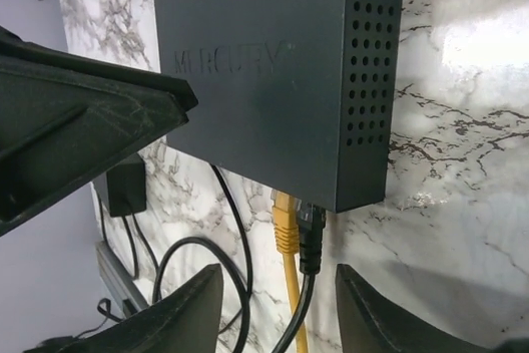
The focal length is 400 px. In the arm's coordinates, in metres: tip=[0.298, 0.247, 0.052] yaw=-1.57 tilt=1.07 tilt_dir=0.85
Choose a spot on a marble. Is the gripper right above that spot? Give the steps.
Marble: pixel (488, 237)
Going straight down, the gripper lands at: (349, 254)
Offset right in the image ≈ 0.059 m
Offset up in the image ≈ 0.022 m
Image right, in the arm's axes = (cos(yaw), sin(yaw)) = (cos(-1.57), sin(-1.57)) = (0.001, -1.000)
Image up, in the arm's axes = (-sin(yaw), cos(yaw)) = (1.000, 0.001)
Move = offset right × image right + offset up × image up = 0.059 × (0.001, -1.000) + 0.022 × (1.000, 0.001) = (0.022, -0.059) m
Target = tip + move = (0.298, 0.247) + (0.022, -0.059) = (0.320, 0.188) m
Distance to move = √(0.022² + (-0.059)²) = 0.063 m
Lined up (within 0.02 m)? 0.063 ≥ 0.02, so no
